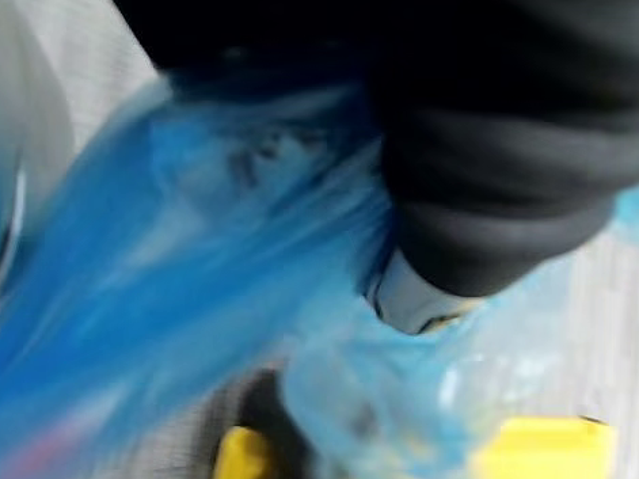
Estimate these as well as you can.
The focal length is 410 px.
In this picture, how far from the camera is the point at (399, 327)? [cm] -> Somewhere near 9.7 centimetres.
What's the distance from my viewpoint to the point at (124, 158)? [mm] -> 95 millimetres, roughly.
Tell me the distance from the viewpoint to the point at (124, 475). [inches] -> 21.0 inches.
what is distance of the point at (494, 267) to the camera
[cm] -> I'd estimate 6.7 centimetres.
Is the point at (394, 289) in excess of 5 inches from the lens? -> no
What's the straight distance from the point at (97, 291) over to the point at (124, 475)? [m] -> Best guess: 0.583 metres.
